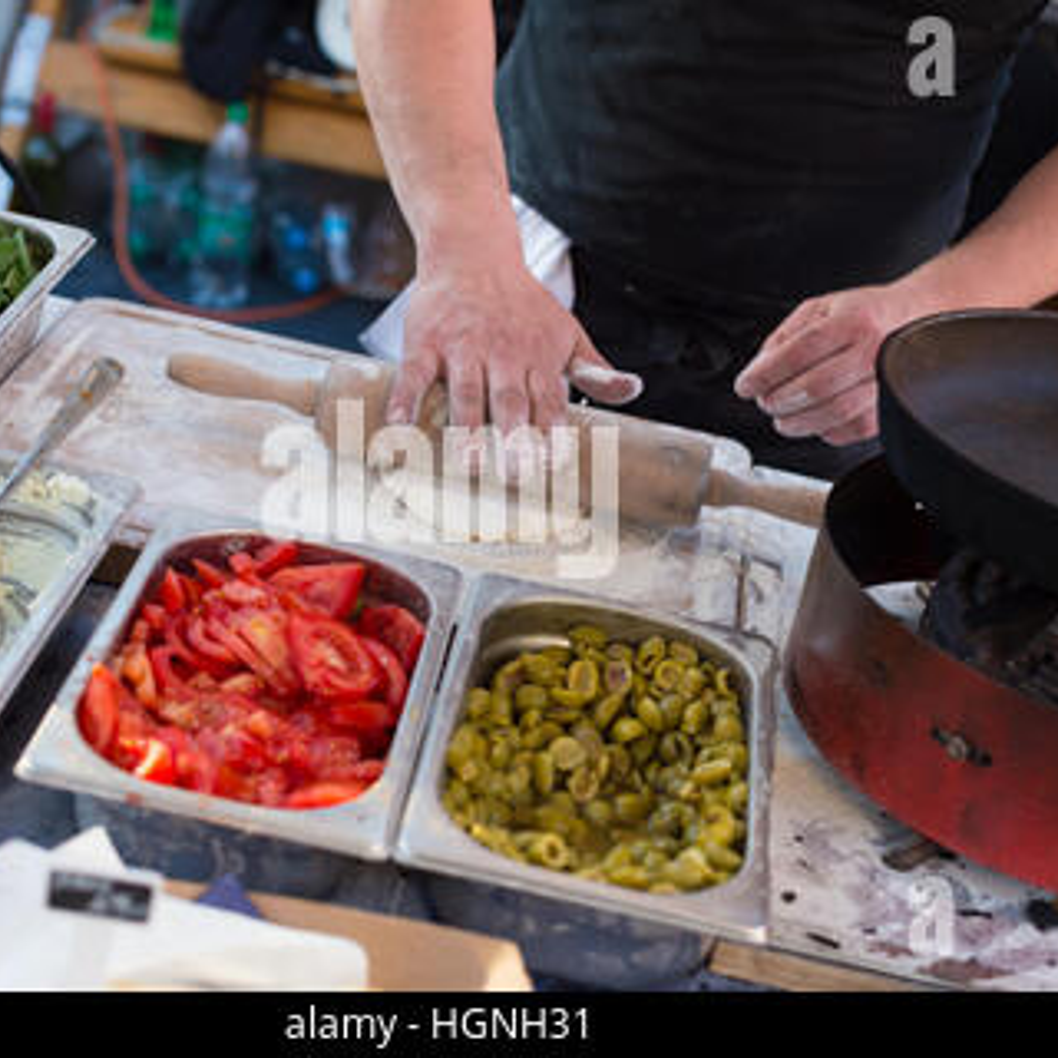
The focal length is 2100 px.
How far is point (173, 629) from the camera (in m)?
1.01
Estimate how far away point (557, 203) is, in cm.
135.8
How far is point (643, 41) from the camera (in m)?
1.27
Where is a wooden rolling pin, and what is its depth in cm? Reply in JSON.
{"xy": [643, 447], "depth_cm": 117.1}
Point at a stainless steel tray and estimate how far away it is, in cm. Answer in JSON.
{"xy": [249, 818], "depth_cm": 90.6}
